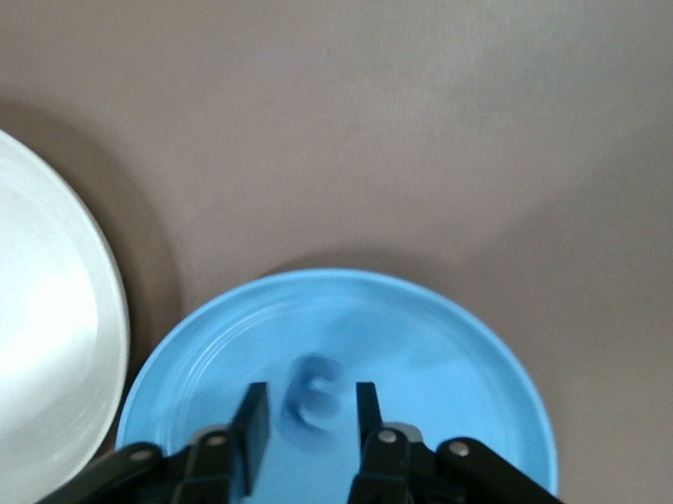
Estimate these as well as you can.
Q: Looking at this photo, what's the depth of pixel (546, 71)?
Options: 31.7 centimetres | 18.7 centimetres
A: 18.7 centimetres
Q: Please report the distance between the lens and the blurred blue letter at (314, 395).
Options: 13.4 centimetres | 19.7 centimetres
A: 19.7 centimetres
Q: What's the straight distance from the blurred blue letter at (314, 395) over to pixel (226, 78)?
Options: 7.8 centimetres | 15.9 centimetres
A: 15.9 centimetres
Q: What distance separates pixel (345, 398) from the camera?
Options: 42.2 centimetres | 19.7 centimetres
A: 19.7 centimetres
Q: i need the depth for pixel (226, 78)
Options: 27.8 centimetres | 19.5 centimetres
A: 19.5 centimetres
Q: Pixel (171, 270) and pixel (460, 22): distance?
Options: 79.4 centimetres | 38.2 centimetres | 164.8 centimetres | 18.4 centimetres
A: 18.4 centimetres
Q: What's the depth of pixel (460, 22) in this frame?
Options: 18.6 centimetres | 11.1 centimetres
A: 18.6 centimetres
